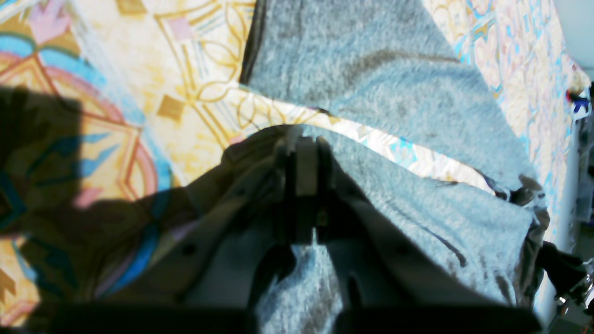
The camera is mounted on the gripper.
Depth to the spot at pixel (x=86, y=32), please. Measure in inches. 3.3in
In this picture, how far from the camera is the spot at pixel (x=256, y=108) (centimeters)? 12.3cm
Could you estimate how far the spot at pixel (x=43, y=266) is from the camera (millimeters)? 78mm
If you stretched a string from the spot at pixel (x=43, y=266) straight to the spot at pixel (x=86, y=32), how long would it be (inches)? 3.1in
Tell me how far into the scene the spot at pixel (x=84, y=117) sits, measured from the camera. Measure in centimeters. 8.4cm
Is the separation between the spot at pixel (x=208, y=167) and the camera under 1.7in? Nope
